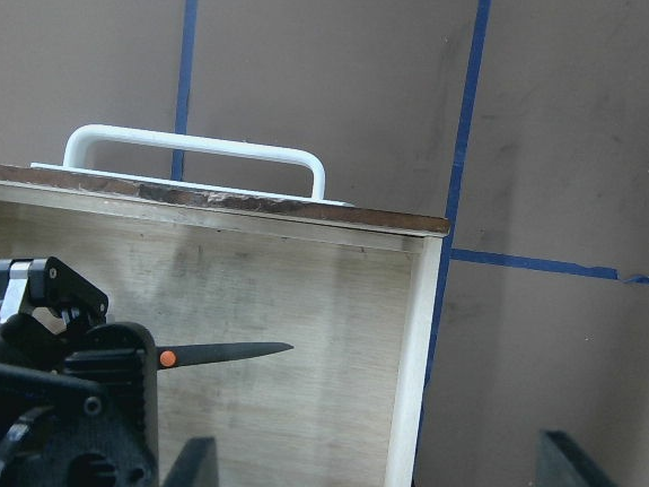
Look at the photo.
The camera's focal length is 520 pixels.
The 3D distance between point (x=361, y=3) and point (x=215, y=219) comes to 0.233 m.
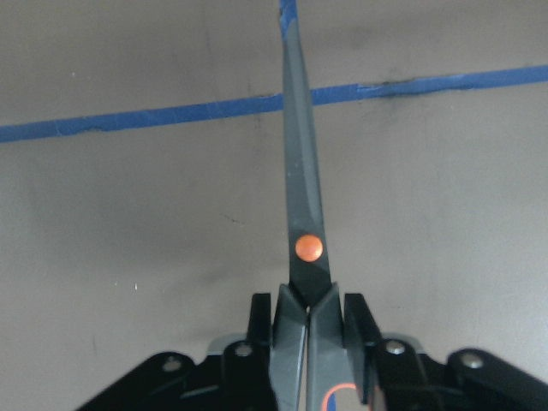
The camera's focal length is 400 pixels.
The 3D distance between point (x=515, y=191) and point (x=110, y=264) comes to 0.271 m.
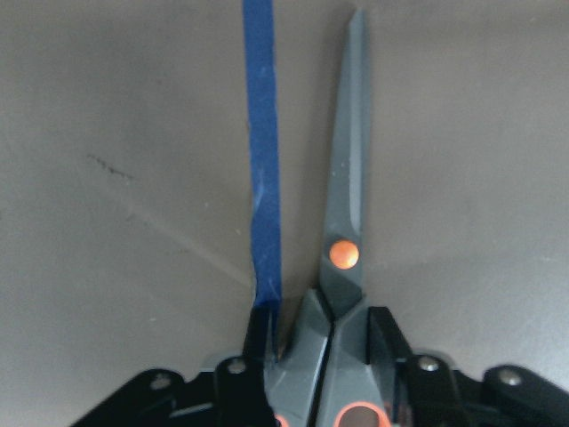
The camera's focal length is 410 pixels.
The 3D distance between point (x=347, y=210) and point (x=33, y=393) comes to 0.133 m.
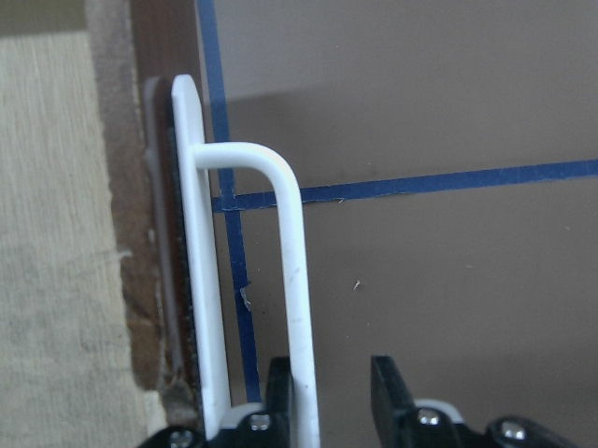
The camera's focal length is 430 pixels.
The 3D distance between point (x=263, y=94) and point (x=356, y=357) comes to 0.174 m.
